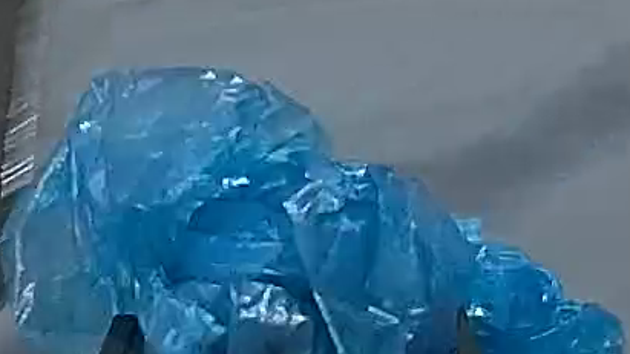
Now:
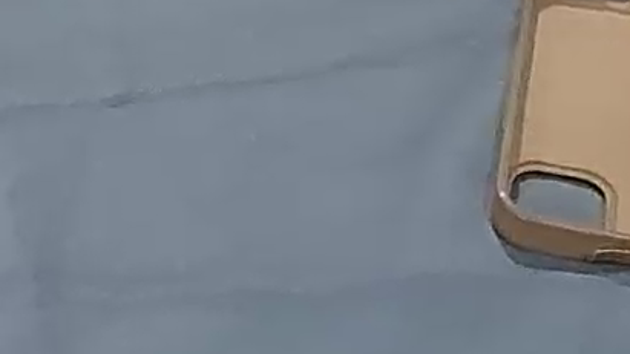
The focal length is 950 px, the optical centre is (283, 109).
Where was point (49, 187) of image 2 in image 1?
out of view
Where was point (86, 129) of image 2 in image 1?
out of view
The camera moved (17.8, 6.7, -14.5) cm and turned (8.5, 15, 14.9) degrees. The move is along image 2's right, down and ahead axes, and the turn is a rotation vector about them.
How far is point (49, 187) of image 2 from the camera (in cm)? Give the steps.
Match in image 1: out of view, so can't triangulate
Depth by eye: about 28.8 cm
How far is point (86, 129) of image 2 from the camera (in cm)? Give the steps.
Match in image 1: out of view, so can't triangulate
Depth by eye: about 31.3 cm
